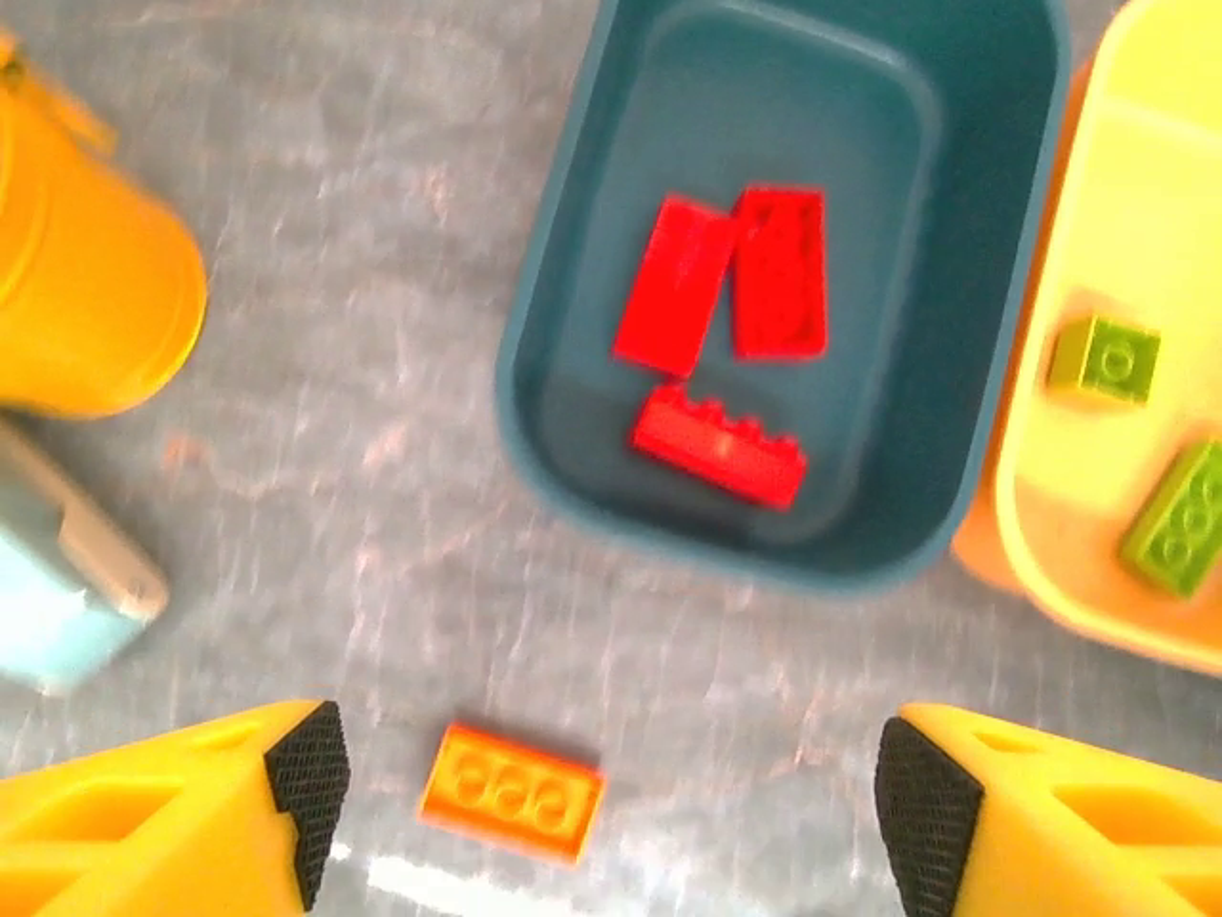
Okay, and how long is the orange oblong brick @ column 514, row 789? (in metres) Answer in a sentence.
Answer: The estimate for the length of the orange oblong brick @ column 514, row 789 is 0.065 metres.
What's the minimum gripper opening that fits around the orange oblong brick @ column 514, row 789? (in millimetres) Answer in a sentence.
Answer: The orange oblong brick @ column 514, row 789 is approximately 36 millimetres in width.
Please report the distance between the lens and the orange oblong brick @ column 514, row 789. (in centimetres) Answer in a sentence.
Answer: From where the picture was taken, the orange oblong brick @ column 514, row 789 is about 28.2 centimetres away.
